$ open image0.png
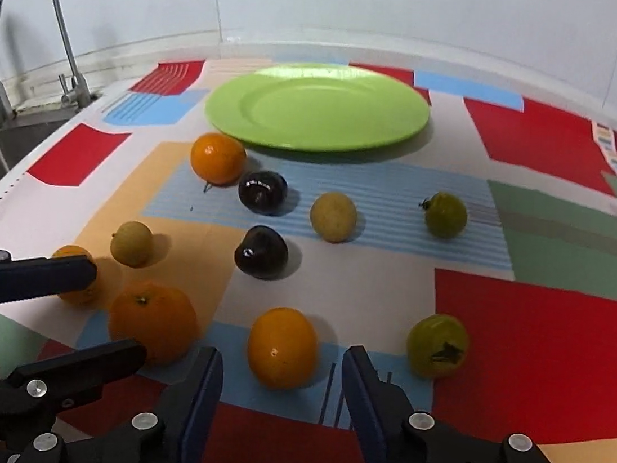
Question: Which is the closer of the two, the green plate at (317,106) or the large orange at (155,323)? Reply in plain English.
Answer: Looking at the green plate at (317,106) and the large orange at (155,323), the camera sits closer to the large orange.

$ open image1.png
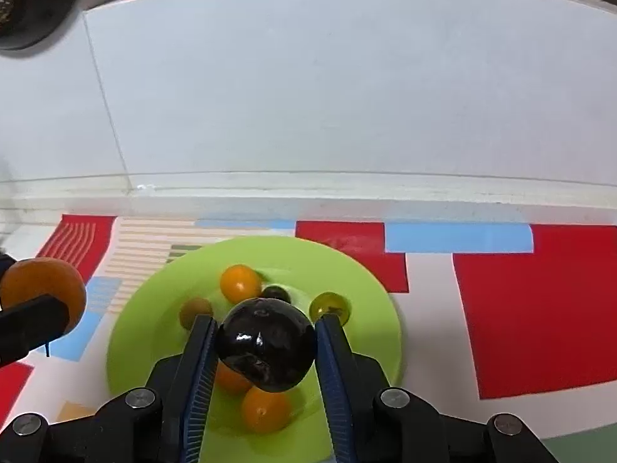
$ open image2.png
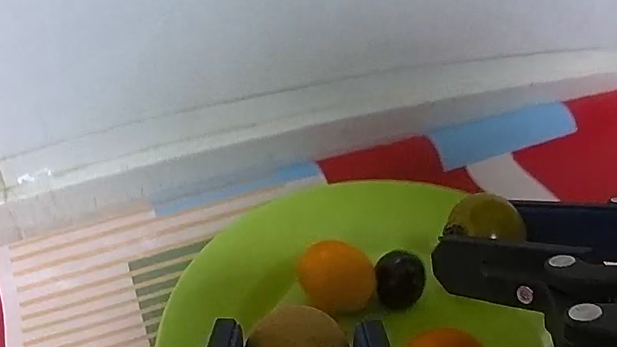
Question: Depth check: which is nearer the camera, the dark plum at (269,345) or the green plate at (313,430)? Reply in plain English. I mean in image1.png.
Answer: Of the dark plum at (269,345) and the green plate at (313,430), nearest the camera position is the dark plum.

